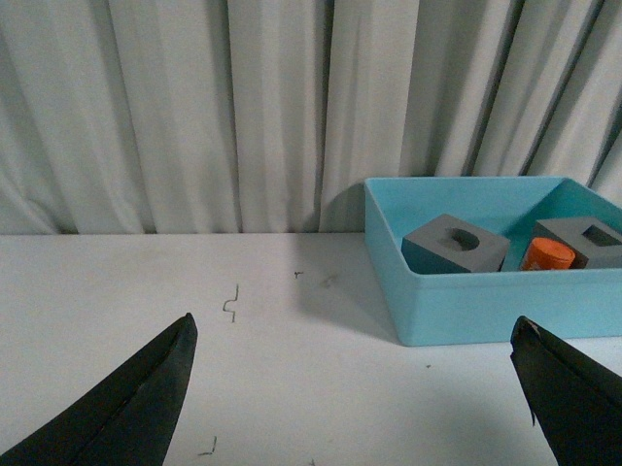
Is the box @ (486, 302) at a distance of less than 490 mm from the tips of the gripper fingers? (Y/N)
Y.

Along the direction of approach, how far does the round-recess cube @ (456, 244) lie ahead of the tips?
Around 318 mm.

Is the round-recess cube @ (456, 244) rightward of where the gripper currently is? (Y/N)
Y.

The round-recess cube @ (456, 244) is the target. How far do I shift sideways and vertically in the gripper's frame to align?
165 mm right, 166 mm down.

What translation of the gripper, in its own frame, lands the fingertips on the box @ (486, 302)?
166 mm right, 177 mm down, 223 mm forward.

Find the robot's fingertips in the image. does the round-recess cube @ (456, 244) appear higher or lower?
Higher.

